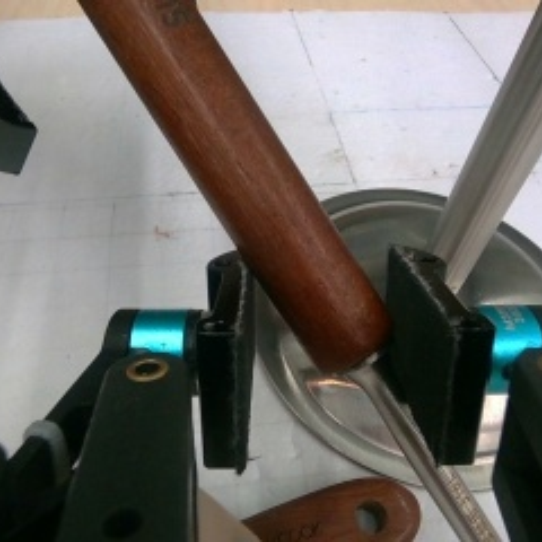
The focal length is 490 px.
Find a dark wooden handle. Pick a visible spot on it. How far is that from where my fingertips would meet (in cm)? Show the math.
Where the fingertips would meet: pixel (310, 298), depth ≈ 11.2 cm
Dark wooden handle: pixel (245, 170), depth ≈ 8.6 cm
Ahead = object depth - fingertip depth = 8.6 - 11.2 = -2.6 cm
Right of the fingertips ≈ -1.4 cm
Down from the fingertips ≈ -2.4 cm
Total distance = √(ahead² + right² + down²) = √((-2.6)² + (-1.4)² + (-2.4)²) = 3.8 cm
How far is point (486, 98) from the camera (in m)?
0.32
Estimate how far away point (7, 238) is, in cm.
22.8
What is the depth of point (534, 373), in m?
0.06
